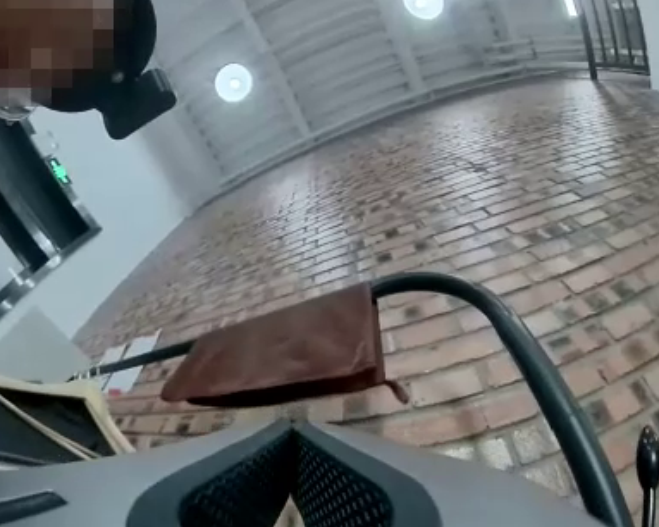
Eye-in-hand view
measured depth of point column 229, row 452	2.8in.
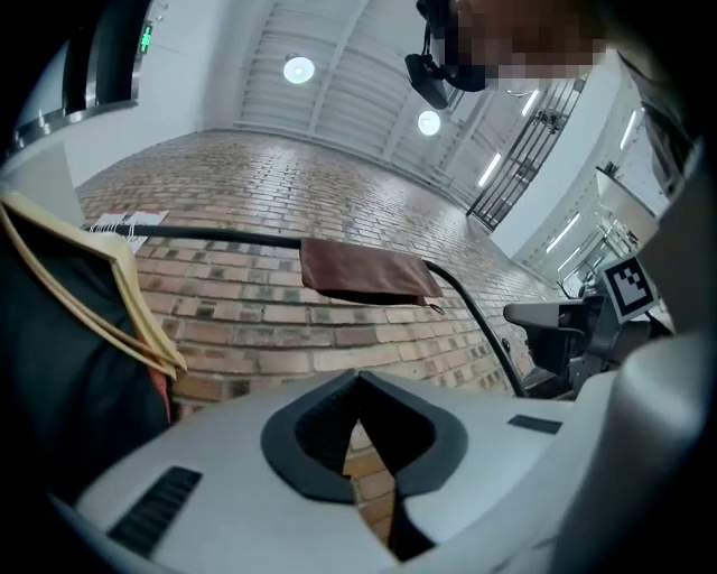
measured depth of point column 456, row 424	1.8in.
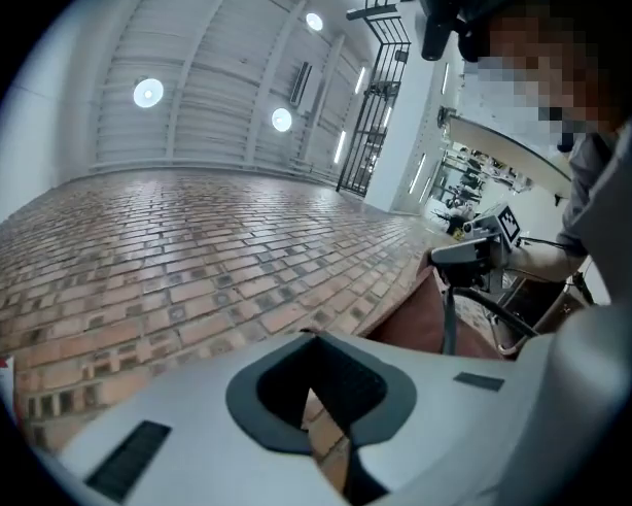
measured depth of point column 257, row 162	149.1in.
